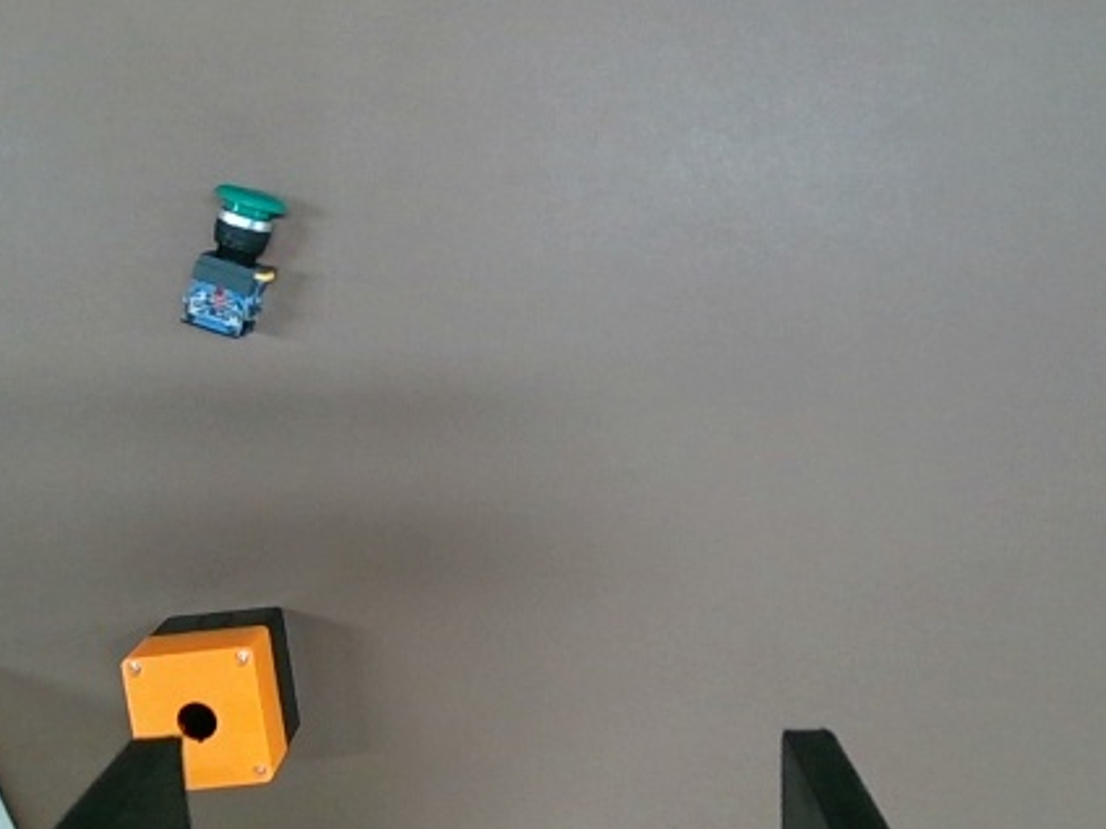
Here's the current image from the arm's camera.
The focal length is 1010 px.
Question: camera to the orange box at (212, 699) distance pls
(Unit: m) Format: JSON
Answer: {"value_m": 0.539}

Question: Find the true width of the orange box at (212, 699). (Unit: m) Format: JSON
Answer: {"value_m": 0.085}

